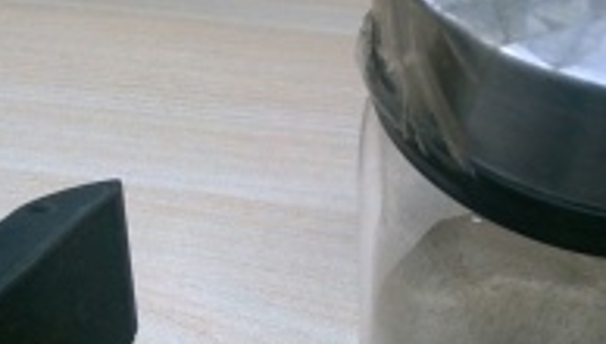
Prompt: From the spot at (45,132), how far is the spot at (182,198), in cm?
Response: 4.4 cm

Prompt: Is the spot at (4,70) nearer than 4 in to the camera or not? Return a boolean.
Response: false

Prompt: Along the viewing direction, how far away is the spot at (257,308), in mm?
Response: 140 mm

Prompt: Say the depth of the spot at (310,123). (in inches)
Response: 7.0 in

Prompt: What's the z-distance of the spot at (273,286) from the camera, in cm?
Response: 14.3 cm

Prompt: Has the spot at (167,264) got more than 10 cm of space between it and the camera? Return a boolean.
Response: true

